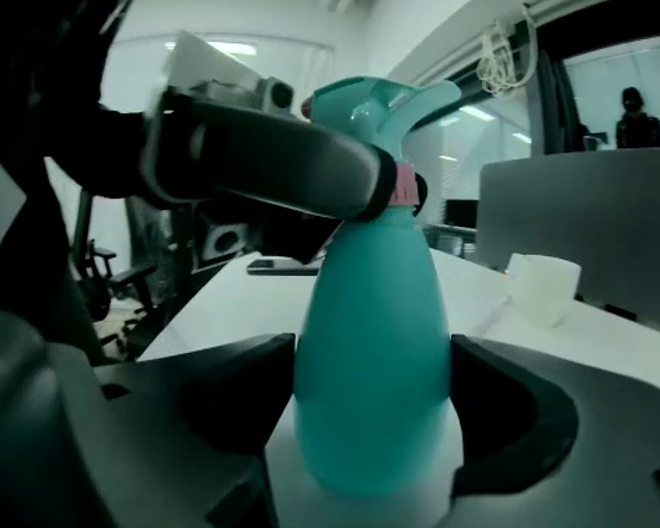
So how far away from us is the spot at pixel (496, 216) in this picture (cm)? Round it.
36
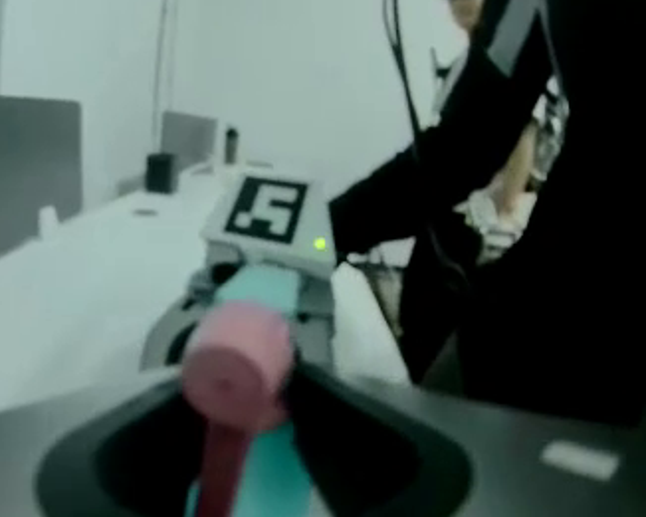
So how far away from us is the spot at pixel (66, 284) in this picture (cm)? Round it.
30
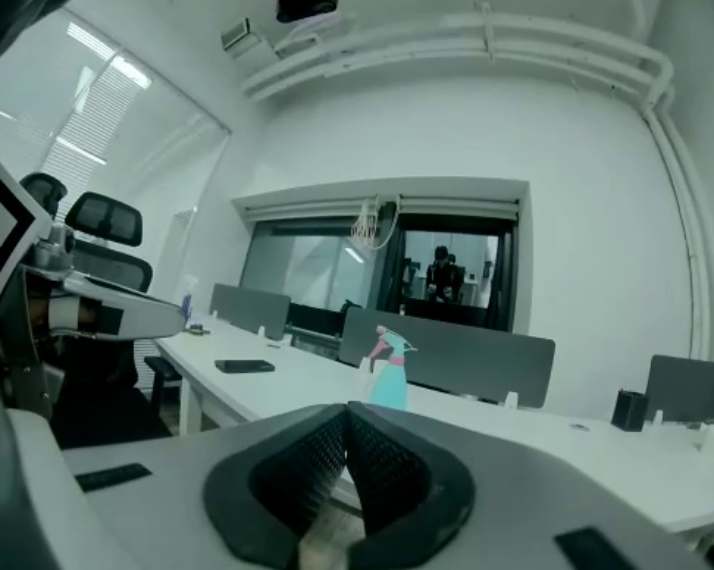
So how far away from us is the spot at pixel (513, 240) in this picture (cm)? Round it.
110
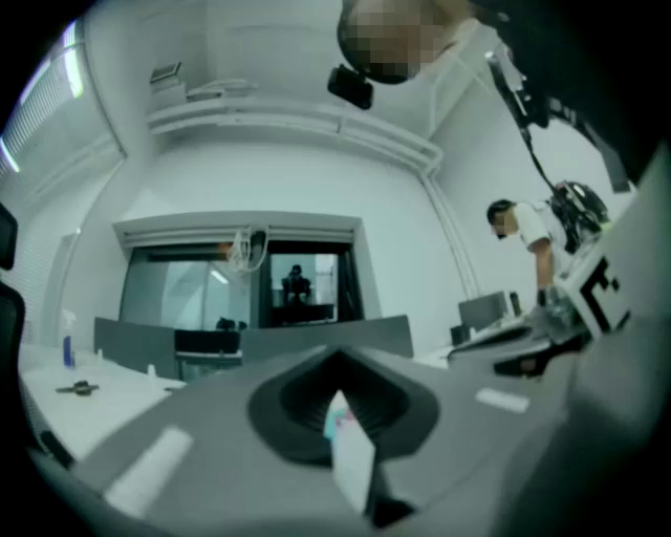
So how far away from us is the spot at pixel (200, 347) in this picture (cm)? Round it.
99
